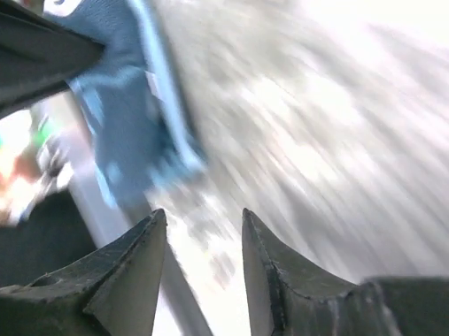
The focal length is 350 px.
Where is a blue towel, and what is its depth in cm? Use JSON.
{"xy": [138, 156], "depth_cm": 19.6}
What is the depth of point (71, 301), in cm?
5.6
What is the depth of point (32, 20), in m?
0.183
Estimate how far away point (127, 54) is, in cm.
19.2
